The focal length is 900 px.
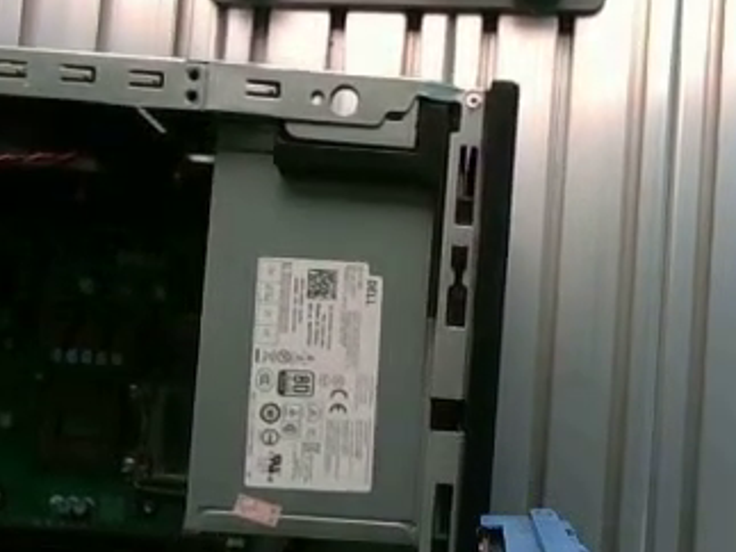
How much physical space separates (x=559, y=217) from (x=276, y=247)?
20.1cm

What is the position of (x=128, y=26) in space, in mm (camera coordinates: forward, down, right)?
(504, -128, -122)

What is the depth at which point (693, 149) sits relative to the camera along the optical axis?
1.526 feet

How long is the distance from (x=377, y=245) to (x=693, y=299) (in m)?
0.22

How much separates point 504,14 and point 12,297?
11.27 inches

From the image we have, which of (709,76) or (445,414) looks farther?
(709,76)

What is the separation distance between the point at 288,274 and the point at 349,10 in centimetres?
22.6

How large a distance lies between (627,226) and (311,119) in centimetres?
22.1

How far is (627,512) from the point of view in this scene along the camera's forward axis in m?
0.44

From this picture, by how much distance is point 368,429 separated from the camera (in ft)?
0.99

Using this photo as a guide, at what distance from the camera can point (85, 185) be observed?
1.272ft

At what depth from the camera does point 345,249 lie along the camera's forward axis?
312mm

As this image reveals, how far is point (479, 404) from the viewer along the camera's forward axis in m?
0.29

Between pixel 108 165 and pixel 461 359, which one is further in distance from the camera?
pixel 108 165

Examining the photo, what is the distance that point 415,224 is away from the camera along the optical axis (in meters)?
0.31

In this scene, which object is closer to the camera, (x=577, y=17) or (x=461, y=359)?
(x=461, y=359)

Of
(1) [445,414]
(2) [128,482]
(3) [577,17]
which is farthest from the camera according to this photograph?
(3) [577,17]

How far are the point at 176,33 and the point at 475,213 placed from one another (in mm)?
262

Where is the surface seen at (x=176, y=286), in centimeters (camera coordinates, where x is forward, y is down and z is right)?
(45.7, 0.6, -9.2)

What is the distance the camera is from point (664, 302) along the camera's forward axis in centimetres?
45.5

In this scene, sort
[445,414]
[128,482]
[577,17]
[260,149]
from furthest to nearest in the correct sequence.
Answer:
[577,17] > [128,482] > [260,149] > [445,414]

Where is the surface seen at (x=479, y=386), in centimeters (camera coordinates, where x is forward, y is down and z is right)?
(29.0, 3.6, 3.6)

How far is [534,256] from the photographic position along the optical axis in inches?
18.31
